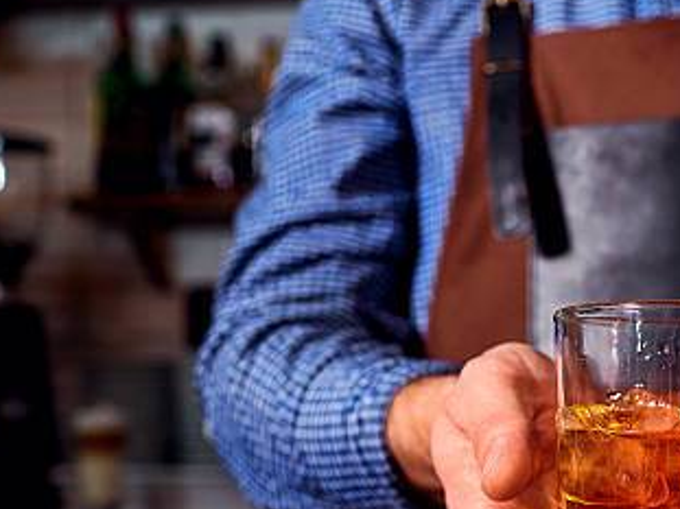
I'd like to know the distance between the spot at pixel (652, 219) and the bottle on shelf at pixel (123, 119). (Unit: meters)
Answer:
Close to 1.86m.
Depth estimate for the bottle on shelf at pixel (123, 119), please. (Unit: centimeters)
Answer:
Approximately 344cm.
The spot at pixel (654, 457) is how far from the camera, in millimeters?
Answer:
I'd say 1267mm.
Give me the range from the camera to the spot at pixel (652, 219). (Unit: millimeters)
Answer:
I'd estimate 1797mm.
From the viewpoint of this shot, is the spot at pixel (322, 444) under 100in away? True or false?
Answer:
True
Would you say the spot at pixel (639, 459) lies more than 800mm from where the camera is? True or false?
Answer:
True
